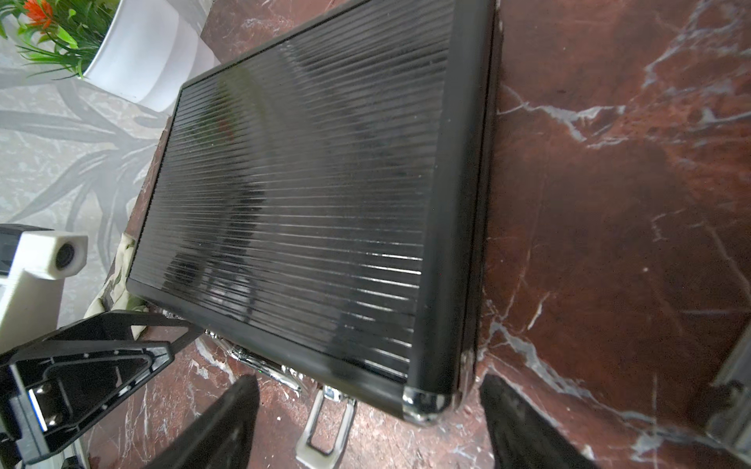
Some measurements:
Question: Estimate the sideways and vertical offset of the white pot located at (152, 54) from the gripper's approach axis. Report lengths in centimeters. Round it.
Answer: Move the gripper 24 centimeters left and 13 centimeters up.

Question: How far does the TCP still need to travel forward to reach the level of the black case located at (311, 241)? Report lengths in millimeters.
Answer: 57 millimeters more.

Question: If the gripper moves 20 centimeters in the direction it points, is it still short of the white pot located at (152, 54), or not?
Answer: Yep

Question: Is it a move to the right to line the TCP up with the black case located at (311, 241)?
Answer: Nope

